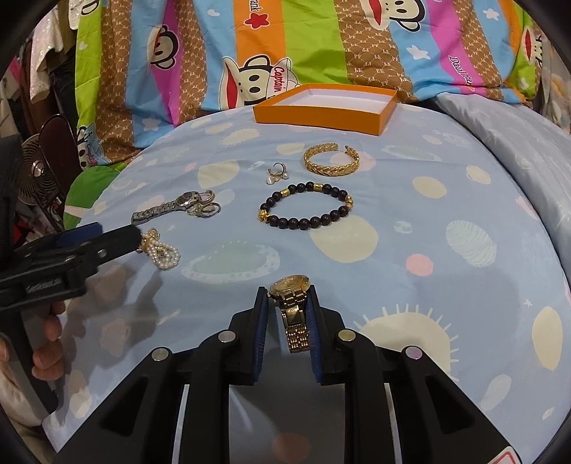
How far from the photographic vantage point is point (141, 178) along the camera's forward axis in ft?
0.95

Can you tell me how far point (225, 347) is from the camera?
67mm

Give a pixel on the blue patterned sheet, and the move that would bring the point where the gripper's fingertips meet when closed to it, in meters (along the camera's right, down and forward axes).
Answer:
(446,200), offset (0.141, -0.072, 0.028)

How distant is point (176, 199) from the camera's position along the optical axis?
22.5 centimetres

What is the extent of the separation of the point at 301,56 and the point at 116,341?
2.064 feet

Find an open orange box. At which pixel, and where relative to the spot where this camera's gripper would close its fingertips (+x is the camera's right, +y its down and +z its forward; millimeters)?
(325,107), offset (51, -217, 130)

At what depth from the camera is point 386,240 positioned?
0.14m

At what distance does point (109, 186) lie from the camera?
1.048 feet

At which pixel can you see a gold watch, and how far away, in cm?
(293, 307), 10.4 cm

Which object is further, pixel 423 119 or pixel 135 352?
pixel 423 119

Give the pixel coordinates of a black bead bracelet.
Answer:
(307,211)

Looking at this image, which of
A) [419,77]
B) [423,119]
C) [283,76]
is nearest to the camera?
[423,119]

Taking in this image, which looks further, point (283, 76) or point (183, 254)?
point (283, 76)

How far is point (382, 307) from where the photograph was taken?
11.4 cm

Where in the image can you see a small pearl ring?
(277,175)

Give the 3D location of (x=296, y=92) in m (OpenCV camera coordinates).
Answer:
(0.019, -0.312, 0.392)

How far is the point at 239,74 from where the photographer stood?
0.43 m

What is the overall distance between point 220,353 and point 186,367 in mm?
14

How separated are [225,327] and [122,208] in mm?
247

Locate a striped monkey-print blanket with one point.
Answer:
[321,46]

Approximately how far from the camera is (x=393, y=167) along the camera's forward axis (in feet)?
0.65

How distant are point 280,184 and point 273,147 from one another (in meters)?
0.09

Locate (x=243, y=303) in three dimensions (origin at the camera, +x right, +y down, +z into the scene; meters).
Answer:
(-0.027, 0.039, 0.131)
